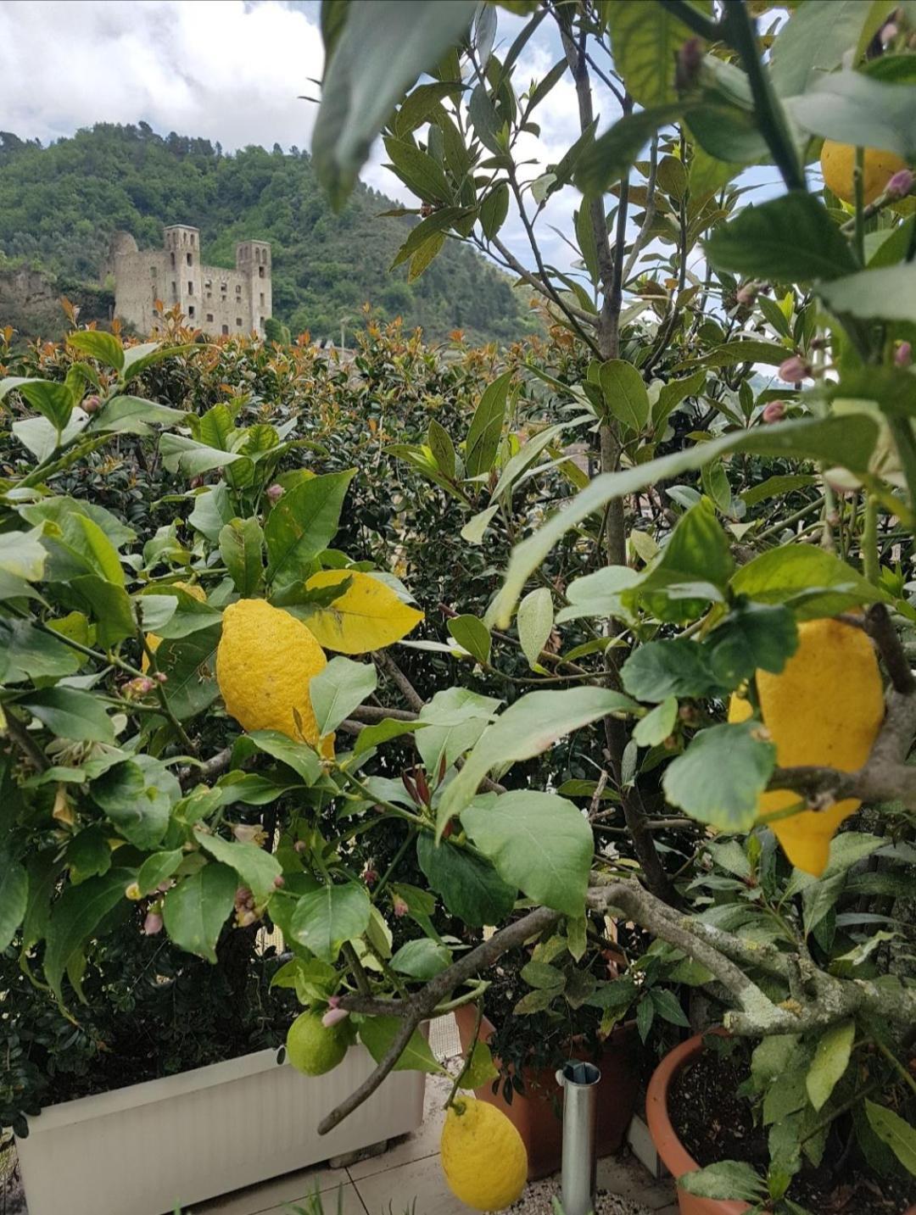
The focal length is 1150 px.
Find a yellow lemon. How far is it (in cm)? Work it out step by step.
Position in the image: (819, 727)
Edges: (800, 867), (834, 620)
Span in the image = sqrt((834 - 800)^2 + (867 - 620)^2) = 249 px
Actual span: about 11.5 cm
Depth = focal length * actual span / span in the image = 1150 * 11.5 / 249 = 53.1 cm
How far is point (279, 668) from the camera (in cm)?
67.9
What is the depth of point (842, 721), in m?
0.526
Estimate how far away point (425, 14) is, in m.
0.432
